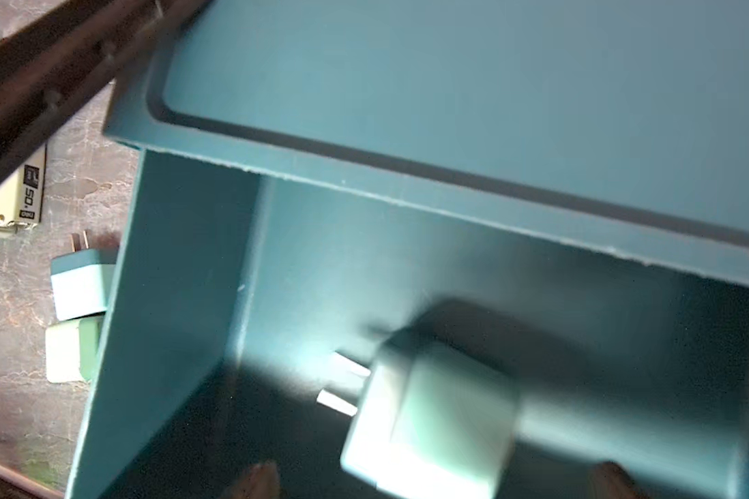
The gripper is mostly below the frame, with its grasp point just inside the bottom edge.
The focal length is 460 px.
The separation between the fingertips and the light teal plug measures 39 millimetres.
